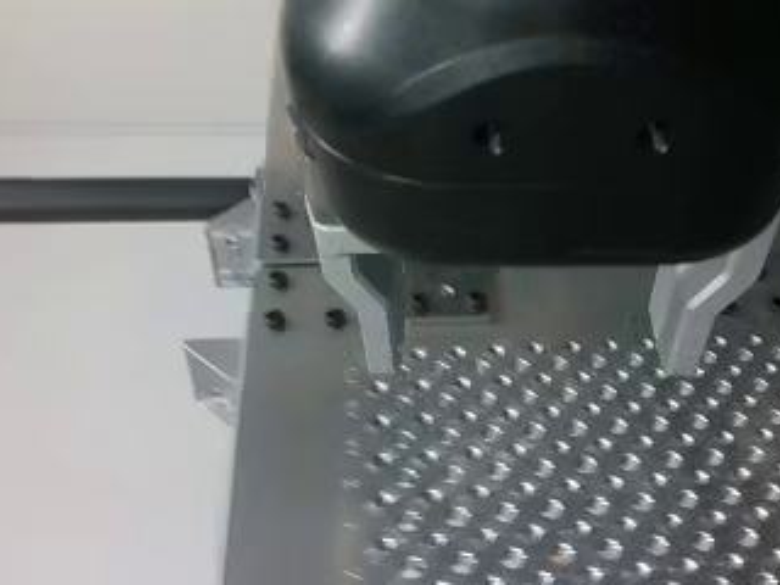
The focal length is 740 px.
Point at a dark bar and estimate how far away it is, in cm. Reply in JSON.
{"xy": [101, 196], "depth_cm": 47.8}
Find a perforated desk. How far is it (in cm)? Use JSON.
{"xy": [686, 486], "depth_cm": 32.7}
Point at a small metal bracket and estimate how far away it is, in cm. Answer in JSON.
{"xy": [237, 240], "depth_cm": 44.1}
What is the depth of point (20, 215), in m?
0.464
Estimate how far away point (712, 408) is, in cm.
36.4
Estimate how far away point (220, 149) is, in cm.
52.9
